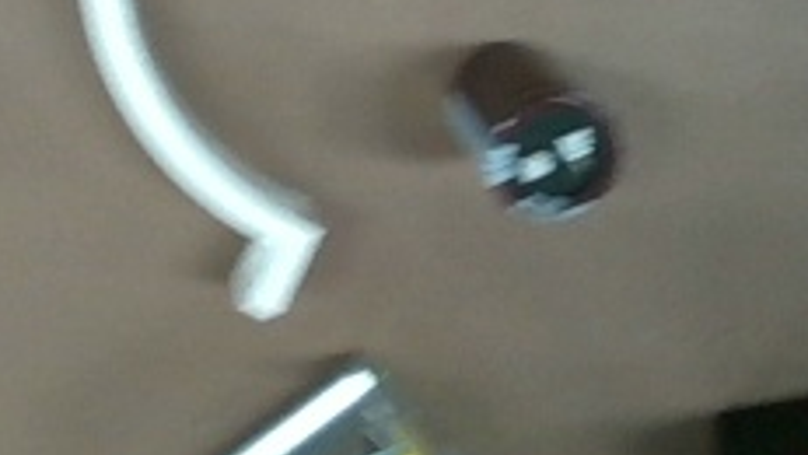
**I'm curious how wide the capacitor located at (540, 141) is. Tell me briefly.**
Probably around 27 millimetres.

